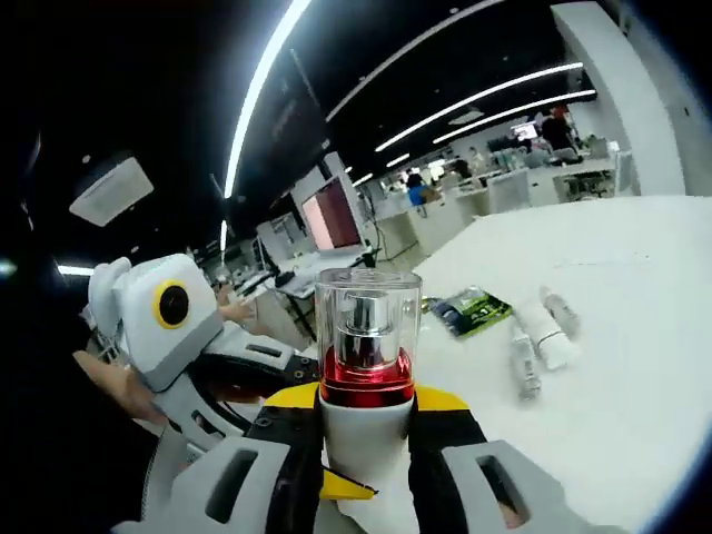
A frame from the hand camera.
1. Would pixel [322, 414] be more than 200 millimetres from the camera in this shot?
No
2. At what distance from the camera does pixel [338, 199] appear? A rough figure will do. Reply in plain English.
I'd estimate 690 millimetres.
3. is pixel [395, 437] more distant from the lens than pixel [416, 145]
No
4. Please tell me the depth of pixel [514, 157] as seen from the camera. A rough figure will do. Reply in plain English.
It's about 4015 millimetres away.
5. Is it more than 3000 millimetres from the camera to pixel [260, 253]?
No
